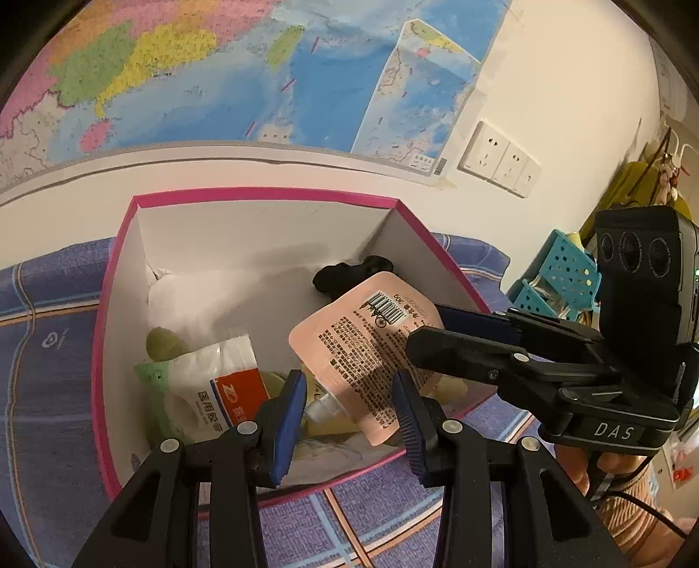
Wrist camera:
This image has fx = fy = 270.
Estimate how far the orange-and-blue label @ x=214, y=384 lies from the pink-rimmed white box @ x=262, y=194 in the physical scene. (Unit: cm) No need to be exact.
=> 18 centimetres
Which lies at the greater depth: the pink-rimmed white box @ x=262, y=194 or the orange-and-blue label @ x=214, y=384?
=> the pink-rimmed white box
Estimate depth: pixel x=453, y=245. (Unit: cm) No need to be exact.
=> 44 centimetres
